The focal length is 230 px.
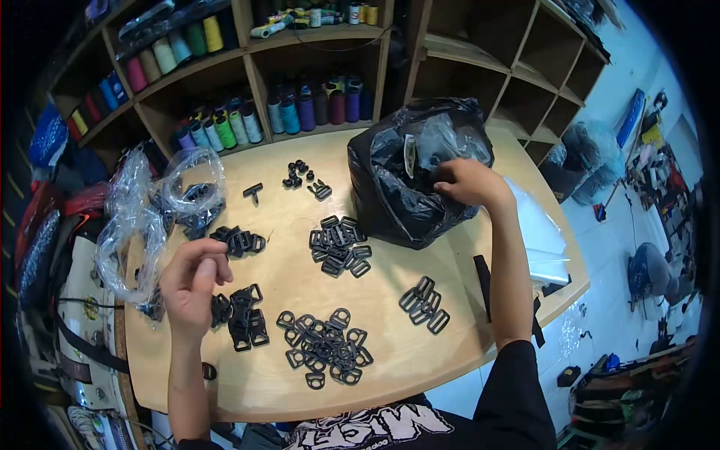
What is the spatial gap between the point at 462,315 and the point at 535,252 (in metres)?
0.211

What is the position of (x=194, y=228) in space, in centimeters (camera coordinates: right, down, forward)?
(-33.1, -1.4, 38.5)

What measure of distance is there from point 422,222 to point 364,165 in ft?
0.409

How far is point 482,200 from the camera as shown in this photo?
0.277 meters

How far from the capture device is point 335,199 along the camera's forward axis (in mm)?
457

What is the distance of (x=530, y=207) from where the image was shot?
0.458m

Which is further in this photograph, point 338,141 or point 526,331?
point 338,141

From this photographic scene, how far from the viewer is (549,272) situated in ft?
1.228

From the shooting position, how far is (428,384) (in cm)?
32.3

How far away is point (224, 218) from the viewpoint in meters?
0.425

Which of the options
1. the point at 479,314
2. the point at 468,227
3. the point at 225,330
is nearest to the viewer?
the point at 225,330

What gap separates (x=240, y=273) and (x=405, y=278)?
11.72 inches

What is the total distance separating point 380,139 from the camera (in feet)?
1.089

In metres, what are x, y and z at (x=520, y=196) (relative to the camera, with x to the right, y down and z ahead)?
(0.417, -0.101, 0.479)

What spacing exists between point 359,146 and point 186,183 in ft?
1.371

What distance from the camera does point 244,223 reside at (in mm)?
422

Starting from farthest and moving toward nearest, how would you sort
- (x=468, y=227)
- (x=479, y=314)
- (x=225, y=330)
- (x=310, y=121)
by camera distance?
(x=310, y=121)
(x=468, y=227)
(x=479, y=314)
(x=225, y=330)

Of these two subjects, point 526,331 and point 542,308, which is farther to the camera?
point 542,308

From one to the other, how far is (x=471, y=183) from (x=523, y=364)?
27.7 centimetres

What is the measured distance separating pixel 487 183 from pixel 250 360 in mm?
453

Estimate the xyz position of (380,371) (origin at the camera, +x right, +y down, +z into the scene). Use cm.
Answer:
(3.7, 21.9, 32.7)

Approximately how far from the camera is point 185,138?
518 millimetres

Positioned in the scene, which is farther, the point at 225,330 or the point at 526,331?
the point at 225,330
